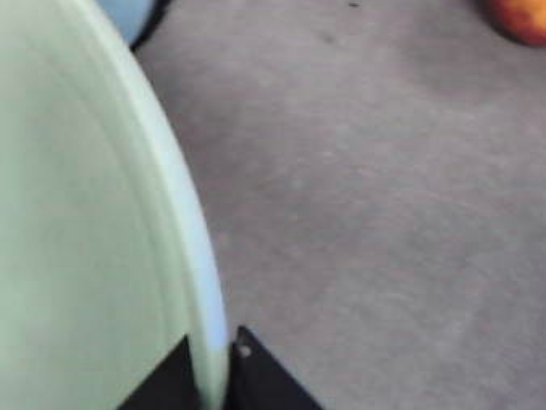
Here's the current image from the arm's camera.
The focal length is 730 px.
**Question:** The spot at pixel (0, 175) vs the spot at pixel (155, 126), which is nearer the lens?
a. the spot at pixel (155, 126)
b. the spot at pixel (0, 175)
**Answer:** a

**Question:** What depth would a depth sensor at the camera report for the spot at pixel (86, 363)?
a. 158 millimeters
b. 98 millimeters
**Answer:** a

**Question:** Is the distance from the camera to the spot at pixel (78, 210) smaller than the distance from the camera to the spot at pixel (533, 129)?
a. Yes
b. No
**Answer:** a

